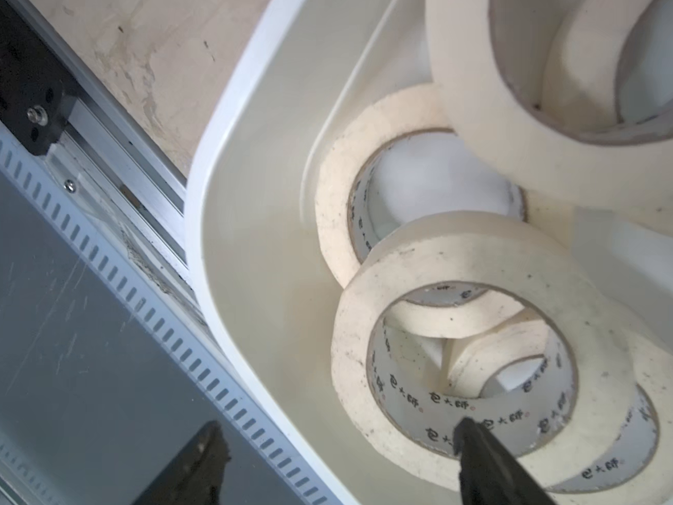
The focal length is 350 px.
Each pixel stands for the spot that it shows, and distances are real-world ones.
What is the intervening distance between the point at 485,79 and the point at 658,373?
146 millimetres

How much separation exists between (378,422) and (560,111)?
143 mm

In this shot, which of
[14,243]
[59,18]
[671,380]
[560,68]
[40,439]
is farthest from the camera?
[40,439]

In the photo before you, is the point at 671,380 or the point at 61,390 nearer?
the point at 671,380

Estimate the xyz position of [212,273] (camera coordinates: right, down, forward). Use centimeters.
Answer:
(-5.3, 0.8, 15.2)

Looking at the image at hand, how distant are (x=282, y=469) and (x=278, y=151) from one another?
26.8 centimetres

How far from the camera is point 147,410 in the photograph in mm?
343

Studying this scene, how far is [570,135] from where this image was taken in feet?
0.350

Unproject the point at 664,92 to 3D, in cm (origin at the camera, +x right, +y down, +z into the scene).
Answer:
(14.4, -6.6, 14.9)

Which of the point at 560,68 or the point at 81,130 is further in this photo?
the point at 81,130

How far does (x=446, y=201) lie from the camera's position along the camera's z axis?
19.2 cm

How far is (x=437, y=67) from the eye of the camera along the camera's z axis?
0.363ft

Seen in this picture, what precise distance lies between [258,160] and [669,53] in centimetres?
18.1

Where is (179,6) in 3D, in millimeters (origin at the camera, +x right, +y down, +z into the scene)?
(-95, -139, 211)

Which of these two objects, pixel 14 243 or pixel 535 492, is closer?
pixel 535 492

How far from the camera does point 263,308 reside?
0.565 ft

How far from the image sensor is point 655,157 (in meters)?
0.101

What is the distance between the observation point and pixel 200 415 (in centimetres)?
32.1

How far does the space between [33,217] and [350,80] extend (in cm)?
31.3

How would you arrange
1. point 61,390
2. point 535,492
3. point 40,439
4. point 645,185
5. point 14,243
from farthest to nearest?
1. point 40,439
2. point 61,390
3. point 14,243
4. point 645,185
5. point 535,492

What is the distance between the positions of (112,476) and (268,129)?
0.449m

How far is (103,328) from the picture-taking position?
0.325 metres

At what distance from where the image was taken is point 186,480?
0.074 metres
